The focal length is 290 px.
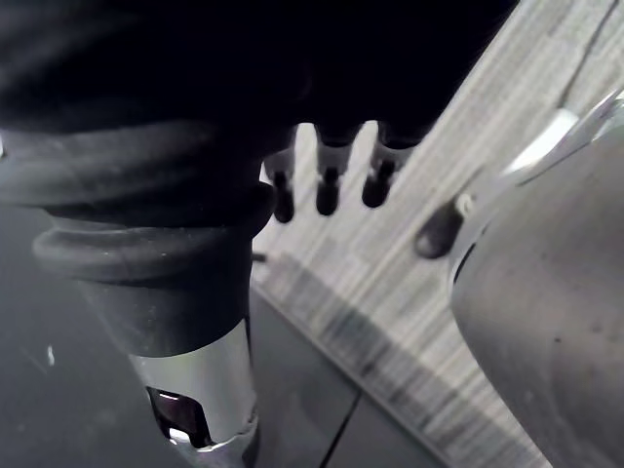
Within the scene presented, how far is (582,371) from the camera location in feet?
0.325

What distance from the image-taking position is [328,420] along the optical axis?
0.288 metres

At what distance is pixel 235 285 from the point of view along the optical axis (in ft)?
0.212

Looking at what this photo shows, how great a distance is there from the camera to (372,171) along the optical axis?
0.181m

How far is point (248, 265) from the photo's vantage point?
7.0cm

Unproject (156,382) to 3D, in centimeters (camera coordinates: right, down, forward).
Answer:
(-3.3, 3.1, 6.6)

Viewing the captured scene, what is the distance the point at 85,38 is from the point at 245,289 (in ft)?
0.168

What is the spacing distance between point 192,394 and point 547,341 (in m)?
0.128

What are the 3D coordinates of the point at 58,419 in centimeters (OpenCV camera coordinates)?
(-13.9, 9.8, 16.4)

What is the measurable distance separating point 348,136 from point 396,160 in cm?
7.1

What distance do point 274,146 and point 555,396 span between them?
0.438 ft

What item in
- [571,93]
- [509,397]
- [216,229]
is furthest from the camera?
[571,93]

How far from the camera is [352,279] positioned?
62.8cm

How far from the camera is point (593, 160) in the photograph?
0.139 metres

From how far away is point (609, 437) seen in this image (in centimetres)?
8.9

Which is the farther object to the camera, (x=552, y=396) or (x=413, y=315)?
(x=413, y=315)

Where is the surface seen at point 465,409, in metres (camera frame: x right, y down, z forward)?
(0.299, 0.305, 0.552)

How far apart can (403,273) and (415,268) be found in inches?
1.01

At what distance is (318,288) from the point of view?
66.3 cm

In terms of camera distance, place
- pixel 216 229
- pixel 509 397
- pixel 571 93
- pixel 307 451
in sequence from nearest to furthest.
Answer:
pixel 216 229, pixel 509 397, pixel 307 451, pixel 571 93

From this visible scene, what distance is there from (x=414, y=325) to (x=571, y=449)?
1.632 ft

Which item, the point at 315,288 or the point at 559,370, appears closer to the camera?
the point at 559,370
